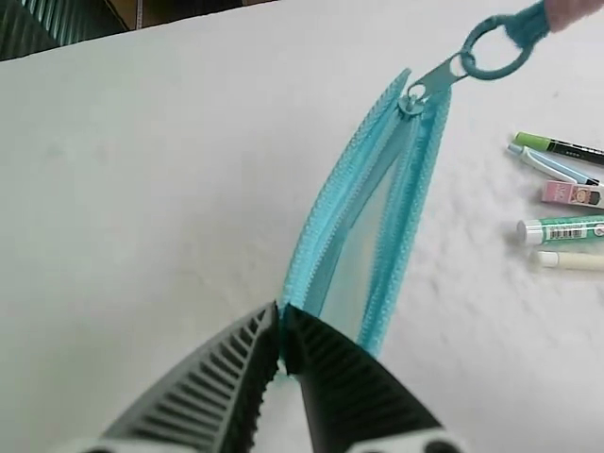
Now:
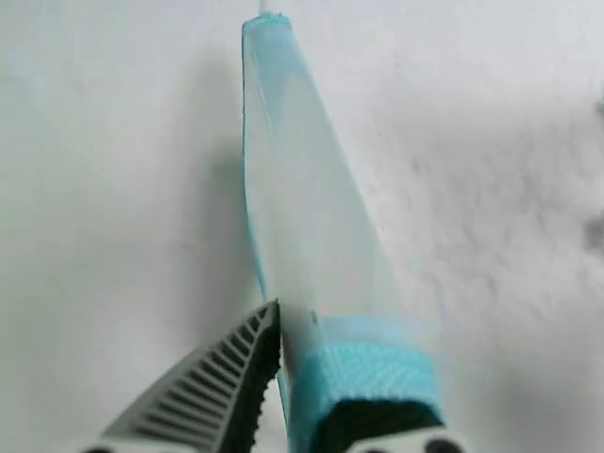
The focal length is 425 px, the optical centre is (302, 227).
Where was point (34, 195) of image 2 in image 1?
[37, 216]
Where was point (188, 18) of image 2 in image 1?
[177, 73]
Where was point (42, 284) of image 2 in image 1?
[39, 291]
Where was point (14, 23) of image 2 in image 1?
[30, 78]
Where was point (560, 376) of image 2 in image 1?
[492, 346]
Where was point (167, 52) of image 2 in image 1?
[159, 99]
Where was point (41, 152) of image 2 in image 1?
[46, 180]
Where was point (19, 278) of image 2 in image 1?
[18, 288]
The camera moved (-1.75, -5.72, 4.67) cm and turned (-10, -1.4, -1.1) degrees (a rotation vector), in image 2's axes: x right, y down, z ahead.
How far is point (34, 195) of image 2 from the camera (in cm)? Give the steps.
Same point in image 1: (37, 216)
Lens distortion: small
Corrected for the turn = (37, 216) rotated by (10, 1.4, 1.1) degrees = (47, 136)
Parallax in y = 136 − 195 = -59 px
Pixels from centre = 136 − 227 = -91 px
Depth = (focal length × move down − pixels from centre × move ahead) ÷ parallax = (425 × (-5.72) − (-91) × 4.67) ÷ (-59) = (-2431 − (-424.97)) ÷ (-59) = -2006.03 ÷ (-59) = 34.0 cm
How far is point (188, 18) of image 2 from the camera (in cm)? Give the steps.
Same point in image 1: (177, 73)
Lens distortion: small
Corrected for the turn = (177, 73) rotated by (10, 1.4, 1.1) degrees = (182, -19)
Parallax in y = -19 − 18 = -37 px
Pixels from centre = -19 − 227 = -246 px
Depth = (focal length × move down − pixels from centre × move ahead) ÷ parallax = (425 × (-5.72) − (-246) × 4.67) ÷ (-37) = (-2431 − (-1148.82)) ÷ (-37) = -1282.18 ÷ (-37) = 34.7 cm
